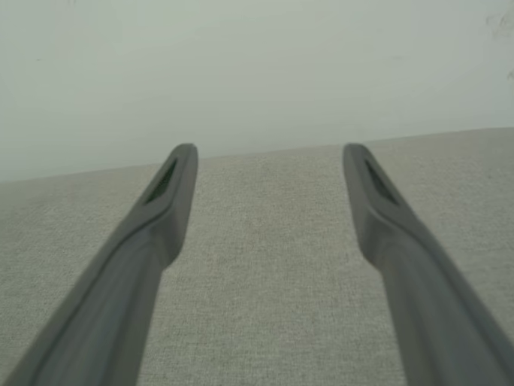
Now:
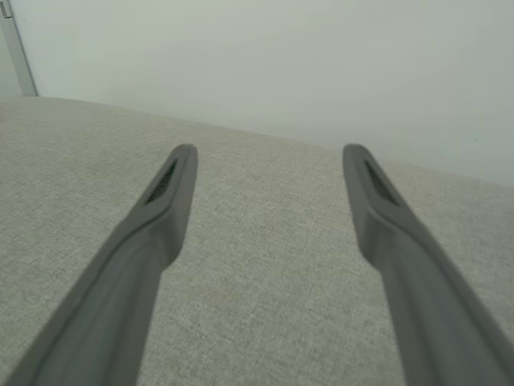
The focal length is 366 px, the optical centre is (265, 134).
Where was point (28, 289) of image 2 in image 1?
out of view
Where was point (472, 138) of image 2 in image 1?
[270, 128]
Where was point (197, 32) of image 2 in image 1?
[48, 104]
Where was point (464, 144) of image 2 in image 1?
[267, 134]
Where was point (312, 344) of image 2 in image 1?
hidden
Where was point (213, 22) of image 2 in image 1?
[60, 93]
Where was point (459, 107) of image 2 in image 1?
[255, 110]
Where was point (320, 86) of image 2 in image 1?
[160, 121]
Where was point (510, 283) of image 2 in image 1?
[255, 197]
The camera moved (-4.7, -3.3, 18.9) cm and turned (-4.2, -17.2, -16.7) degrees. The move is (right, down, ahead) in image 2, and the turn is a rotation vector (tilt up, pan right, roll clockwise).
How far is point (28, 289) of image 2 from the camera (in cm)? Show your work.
Same point in image 1: out of view, so can't triangulate
Depth by eye ≈ 20.5 cm
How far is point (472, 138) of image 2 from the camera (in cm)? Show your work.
Same point in image 1: (270, 128)
Lens distortion: small
With the camera's turn undone = (270, 128) rotated by (4.2, 17.2, 16.7) degrees = (388, 119)
Disparity in x = 388 - 472 = -84 px
Pixels from centre = 388 - 265 = 123 px
Depth = (focal length × move right - pixels from centre × move ahead) / disparity = (366 × (-4.7) - 123 × 18.9) / (-84) = (-1720.2 - 2324.7) / (-84) = -4044.9 / (-84) = 48.2 cm
